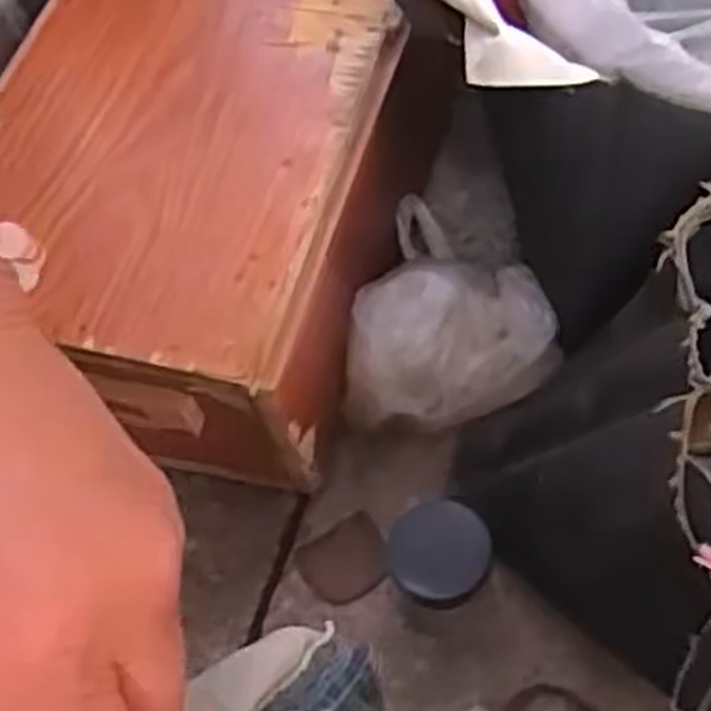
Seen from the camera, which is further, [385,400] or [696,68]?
[385,400]

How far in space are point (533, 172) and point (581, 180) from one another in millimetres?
38

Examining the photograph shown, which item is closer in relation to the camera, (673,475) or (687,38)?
(673,475)

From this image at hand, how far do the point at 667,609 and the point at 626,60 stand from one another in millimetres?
304

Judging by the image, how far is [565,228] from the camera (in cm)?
70.9

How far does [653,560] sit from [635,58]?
0.921ft

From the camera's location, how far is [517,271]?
2.324 ft

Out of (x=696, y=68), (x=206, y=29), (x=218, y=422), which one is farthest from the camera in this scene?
(x=206, y=29)

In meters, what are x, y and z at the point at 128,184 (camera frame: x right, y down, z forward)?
(-0.137, -0.104, 0.643)

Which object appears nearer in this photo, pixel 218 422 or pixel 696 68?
pixel 696 68

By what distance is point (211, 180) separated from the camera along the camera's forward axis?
0.636 meters

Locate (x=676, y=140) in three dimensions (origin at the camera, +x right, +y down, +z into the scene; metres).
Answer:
(0.190, -0.127, 0.590)

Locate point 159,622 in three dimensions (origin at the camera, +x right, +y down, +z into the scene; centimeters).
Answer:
(-3.8, 5.2, 20.7)

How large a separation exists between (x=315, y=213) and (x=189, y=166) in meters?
0.084

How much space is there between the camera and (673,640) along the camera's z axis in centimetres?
48.6

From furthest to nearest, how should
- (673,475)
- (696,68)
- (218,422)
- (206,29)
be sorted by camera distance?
1. (206,29)
2. (218,422)
3. (696,68)
4. (673,475)

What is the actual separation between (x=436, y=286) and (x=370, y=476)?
14.5 cm

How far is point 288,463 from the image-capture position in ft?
2.194

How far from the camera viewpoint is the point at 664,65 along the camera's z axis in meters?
0.562

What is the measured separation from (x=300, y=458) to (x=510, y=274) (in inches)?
7.64

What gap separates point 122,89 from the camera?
0.694 m

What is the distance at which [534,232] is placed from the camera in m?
0.736

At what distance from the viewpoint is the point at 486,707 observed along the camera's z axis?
0.650 meters
